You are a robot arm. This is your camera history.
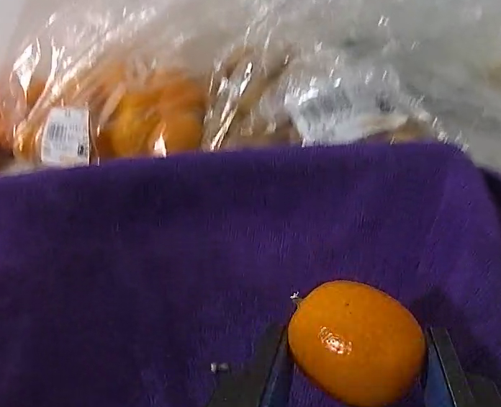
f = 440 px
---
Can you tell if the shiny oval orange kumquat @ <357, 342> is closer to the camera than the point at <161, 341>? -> yes
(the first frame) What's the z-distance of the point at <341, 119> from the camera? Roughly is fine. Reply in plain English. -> Maybe 8 inches.
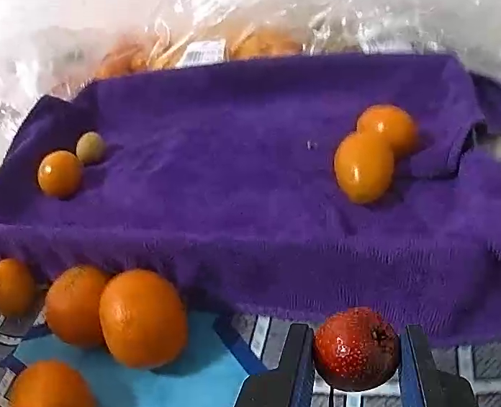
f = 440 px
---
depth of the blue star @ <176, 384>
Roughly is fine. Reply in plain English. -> Maybe 7 inches.
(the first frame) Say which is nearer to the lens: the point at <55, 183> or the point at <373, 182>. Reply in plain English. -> Looks like the point at <373, 182>.
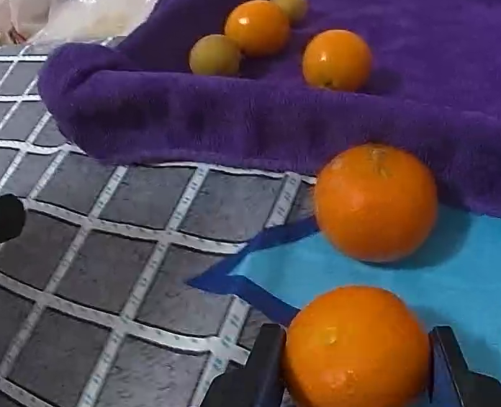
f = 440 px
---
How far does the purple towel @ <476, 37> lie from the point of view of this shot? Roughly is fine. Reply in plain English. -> Looks like 9 inches.
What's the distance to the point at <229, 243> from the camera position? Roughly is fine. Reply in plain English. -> 6 inches.
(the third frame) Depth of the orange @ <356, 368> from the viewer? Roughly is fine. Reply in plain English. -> Somewhere near 4 inches.
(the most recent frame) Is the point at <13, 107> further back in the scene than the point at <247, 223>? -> yes
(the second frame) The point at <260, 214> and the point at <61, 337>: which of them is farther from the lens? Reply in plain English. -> The point at <260, 214>, it's more distant.
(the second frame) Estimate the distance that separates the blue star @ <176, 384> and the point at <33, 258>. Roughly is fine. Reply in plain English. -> roughly 5 inches
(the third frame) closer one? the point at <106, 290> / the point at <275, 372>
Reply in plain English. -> The point at <275, 372> is nearer the lens.
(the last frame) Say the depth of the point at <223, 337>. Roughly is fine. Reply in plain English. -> Roughly 5 inches.
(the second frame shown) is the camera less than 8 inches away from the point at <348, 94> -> no
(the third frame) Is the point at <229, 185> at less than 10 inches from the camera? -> yes
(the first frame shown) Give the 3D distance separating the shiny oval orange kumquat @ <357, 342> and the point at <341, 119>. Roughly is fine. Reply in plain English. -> roughly 5 inches
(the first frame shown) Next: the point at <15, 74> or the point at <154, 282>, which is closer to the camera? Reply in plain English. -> The point at <154, 282>.
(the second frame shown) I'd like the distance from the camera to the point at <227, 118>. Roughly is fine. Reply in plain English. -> That's 13 inches.
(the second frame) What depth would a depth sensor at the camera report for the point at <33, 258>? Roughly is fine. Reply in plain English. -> Somewhere near 9 inches.
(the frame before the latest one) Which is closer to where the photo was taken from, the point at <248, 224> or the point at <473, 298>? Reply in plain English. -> The point at <473, 298>, it seems.
